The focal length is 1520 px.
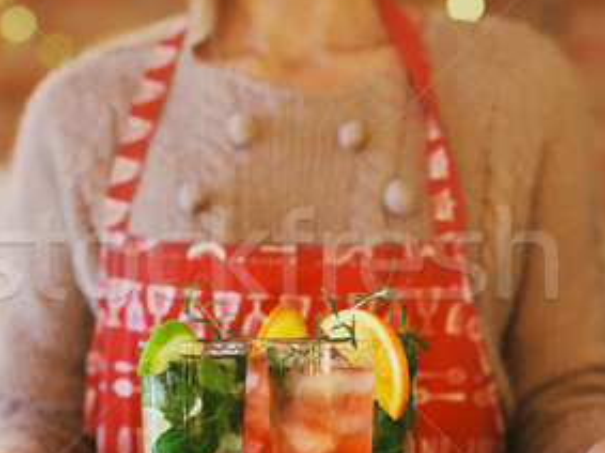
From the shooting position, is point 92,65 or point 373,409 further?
point 92,65

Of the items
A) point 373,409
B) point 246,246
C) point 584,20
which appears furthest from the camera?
point 584,20

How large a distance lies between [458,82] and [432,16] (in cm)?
11

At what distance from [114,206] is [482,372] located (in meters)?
0.36

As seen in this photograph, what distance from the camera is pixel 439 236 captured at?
1.36 meters

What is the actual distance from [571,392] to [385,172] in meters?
0.26

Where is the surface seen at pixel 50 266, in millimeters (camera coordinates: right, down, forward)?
(-232, 36, 1390)

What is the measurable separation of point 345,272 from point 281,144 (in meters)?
0.18

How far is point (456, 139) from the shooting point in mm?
1413

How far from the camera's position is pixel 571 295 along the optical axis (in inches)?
54.1

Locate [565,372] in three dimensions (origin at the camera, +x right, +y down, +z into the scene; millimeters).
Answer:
(234, 131, 1358)

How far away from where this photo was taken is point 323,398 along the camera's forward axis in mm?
884

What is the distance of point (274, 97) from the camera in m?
1.43

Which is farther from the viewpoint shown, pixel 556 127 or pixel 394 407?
pixel 556 127

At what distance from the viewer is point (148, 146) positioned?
143cm

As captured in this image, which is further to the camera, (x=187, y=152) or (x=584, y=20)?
(x=584, y=20)

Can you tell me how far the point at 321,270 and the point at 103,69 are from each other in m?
0.34

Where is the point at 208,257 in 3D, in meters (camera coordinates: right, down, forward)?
(-0.08, 0.03, 1.31)

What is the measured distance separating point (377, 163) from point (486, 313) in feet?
0.55

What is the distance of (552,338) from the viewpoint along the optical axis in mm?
1368

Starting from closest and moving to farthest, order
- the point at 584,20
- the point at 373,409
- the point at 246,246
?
1. the point at 373,409
2. the point at 246,246
3. the point at 584,20

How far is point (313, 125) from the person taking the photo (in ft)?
4.65

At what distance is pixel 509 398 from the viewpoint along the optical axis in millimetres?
1367
